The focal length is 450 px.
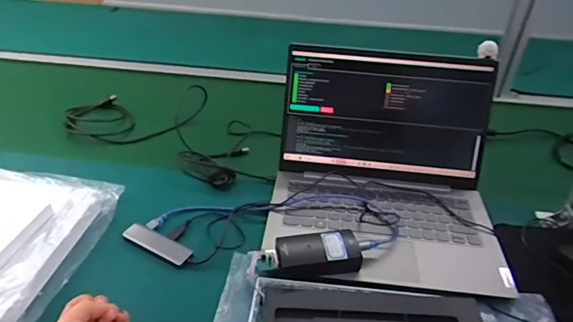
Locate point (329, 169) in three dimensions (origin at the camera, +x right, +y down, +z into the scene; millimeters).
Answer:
(69, 14, 730)

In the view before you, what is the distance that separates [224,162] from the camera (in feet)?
2.56

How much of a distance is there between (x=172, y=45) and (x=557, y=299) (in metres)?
1.21

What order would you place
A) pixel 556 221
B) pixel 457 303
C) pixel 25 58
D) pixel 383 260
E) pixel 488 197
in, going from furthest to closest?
pixel 25 58, pixel 488 197, pixel 556 221, pixel 383 260, pixel 457 303

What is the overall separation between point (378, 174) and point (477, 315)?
0.27m

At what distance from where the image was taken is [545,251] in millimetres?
587

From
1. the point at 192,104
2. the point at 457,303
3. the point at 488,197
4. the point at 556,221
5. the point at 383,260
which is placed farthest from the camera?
the point at 192,104

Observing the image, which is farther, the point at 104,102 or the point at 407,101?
the point at 104,102

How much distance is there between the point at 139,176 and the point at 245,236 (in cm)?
24.0

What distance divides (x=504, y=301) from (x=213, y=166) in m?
0.46

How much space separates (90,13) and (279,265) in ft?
4.27

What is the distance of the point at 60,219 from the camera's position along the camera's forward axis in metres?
0.59

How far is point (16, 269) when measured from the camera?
521 mm

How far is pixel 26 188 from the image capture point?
0.64 metres

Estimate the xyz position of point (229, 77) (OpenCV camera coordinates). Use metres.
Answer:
(-0.135, -0.199, 1.073)

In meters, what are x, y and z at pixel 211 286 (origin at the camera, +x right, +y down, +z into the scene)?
(-0.097, 0.162, 0.584)

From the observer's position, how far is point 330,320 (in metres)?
0.51

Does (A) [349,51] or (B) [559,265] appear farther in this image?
(A) [349,51]

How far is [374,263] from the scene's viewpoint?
58.2cm

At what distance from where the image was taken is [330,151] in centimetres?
72.8

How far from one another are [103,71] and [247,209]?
0.67 meters

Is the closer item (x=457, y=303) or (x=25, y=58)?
(x=457, y=303)

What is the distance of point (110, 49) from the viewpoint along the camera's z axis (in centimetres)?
152.1
